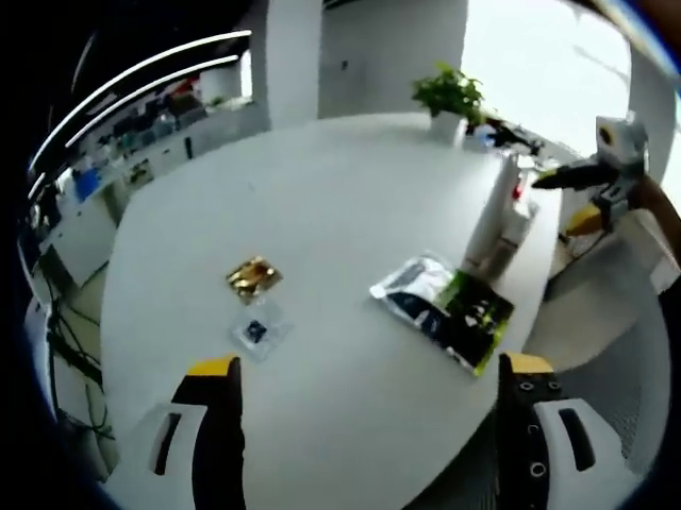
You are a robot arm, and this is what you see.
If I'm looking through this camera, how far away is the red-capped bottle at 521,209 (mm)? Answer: 204 mm
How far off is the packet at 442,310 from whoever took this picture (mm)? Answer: 247 mm
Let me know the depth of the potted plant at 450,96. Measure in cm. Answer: 70.9 cm
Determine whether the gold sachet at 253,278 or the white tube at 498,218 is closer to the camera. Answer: the white tube
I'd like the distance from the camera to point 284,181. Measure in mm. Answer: 476 mm
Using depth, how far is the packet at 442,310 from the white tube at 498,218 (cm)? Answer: 12.3 cm
